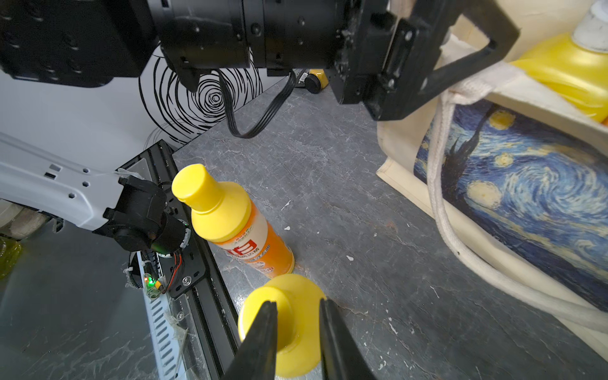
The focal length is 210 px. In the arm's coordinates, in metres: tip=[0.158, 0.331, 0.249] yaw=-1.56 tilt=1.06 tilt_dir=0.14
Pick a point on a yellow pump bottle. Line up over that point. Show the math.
Yellow pump bottle: pixel (229, 222)
Where the gripper would land: (337, 330)
Offset right in the picture ≈ -0.069 m
Offset up in the picture ≈ 0.066 m
Picture right, in the arm's axes = (cos(yaw), sin(yaw)) = (cos(-1.56), sin(-1.56)) = (0.011, -1.000)
Picture up, in the arm's axes = (-sin(yaw), cos(yaw)) = (1.000, 0.011)
Move = offset right × picture right + offset up × picture up = -0.069 × (0.011, -1.000) + 0.066 × (1.000, 0.011) = (0.065, 0.070) m
Target = tip + move = (0.158, 0.331) + (0.065, 0.070) = (0.223, 0.401) m
Distance to move = √(0.065² + 0.070²) = 0.096 m
Lined up to begin with (within 0.02 m)? 0.096 ≥ 0.02, so no
